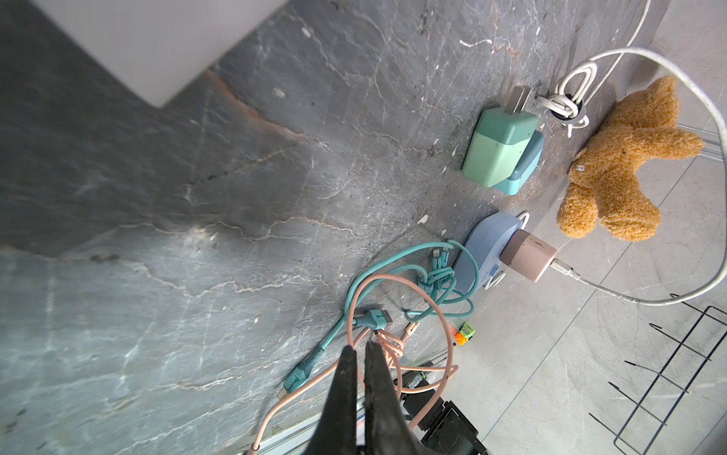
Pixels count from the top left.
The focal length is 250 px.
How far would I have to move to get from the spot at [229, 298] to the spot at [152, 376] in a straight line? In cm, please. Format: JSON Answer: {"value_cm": 4.0}
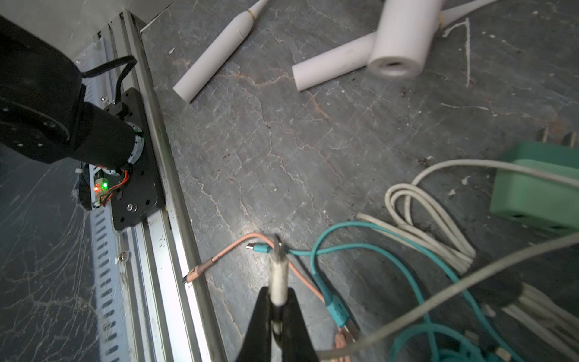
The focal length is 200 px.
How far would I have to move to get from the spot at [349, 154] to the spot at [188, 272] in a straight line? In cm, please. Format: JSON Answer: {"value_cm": 19.1}
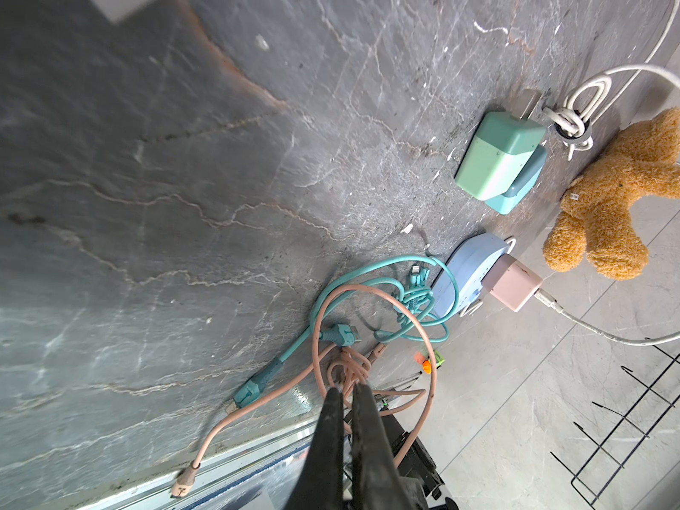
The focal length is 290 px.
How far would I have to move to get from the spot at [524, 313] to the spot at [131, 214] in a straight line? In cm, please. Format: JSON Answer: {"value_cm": 83.4}
